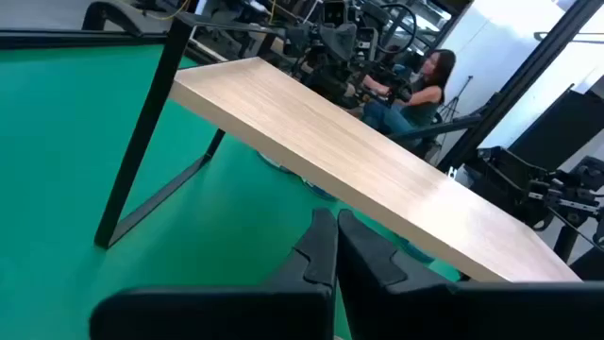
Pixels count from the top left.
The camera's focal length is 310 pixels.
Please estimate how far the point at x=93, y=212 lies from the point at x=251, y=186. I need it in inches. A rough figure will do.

7

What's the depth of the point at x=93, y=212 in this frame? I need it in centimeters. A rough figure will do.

25

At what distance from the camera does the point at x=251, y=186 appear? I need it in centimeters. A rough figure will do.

40

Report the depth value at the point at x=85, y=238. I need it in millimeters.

231

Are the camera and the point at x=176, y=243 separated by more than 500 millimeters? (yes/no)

No.

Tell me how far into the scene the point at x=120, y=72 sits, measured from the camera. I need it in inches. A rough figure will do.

18

